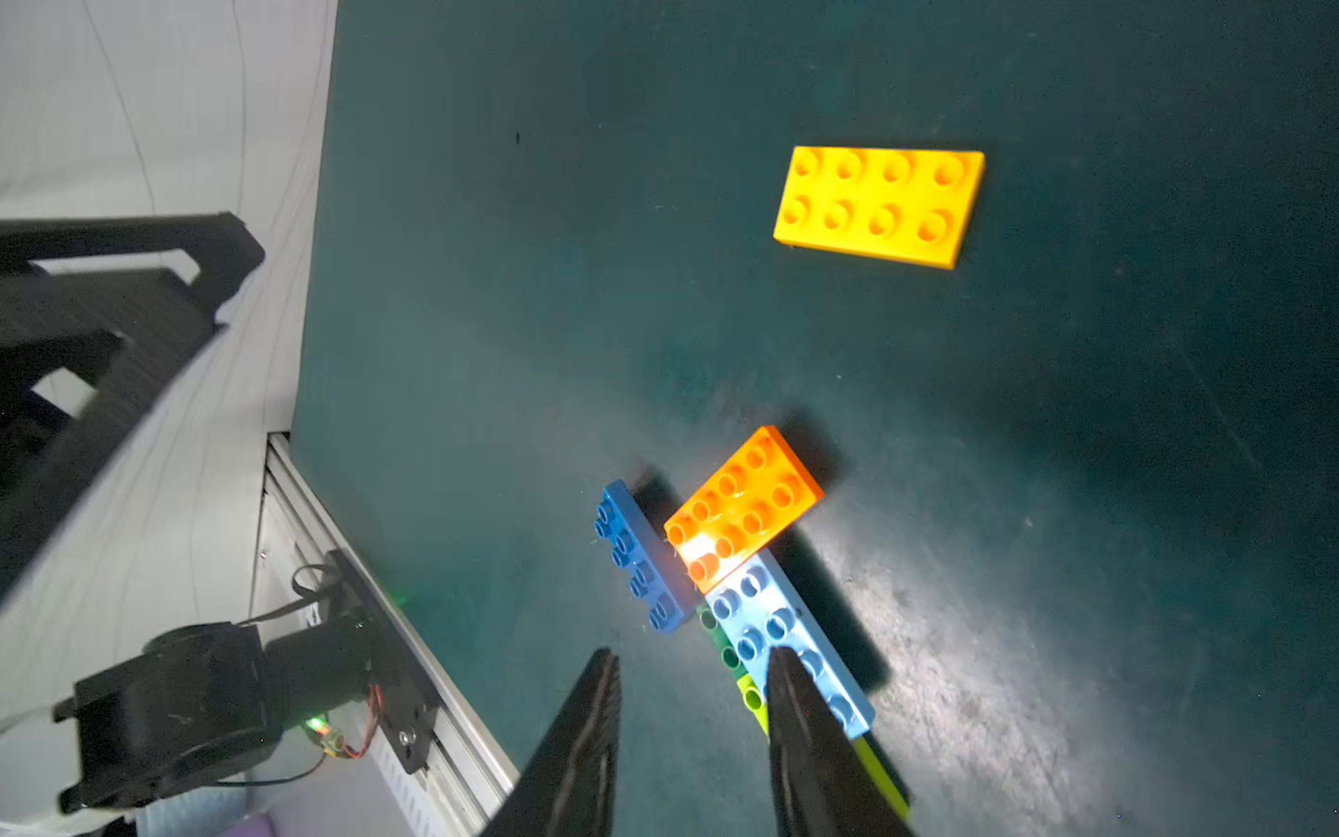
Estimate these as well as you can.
Measured horizontally, which is nearer the right border of the photo: the yellow brick near <867, 201> or the small square blue brick near <662, 585>?
Options: the yellow brick | the small square blue brick
the yellow brick
In image pixel coordinates, with x growing rightward, does the yellow brick near <867, 201> have a smaller x value than the small square blue brick near <662, 585>?
Options: no | yes
no
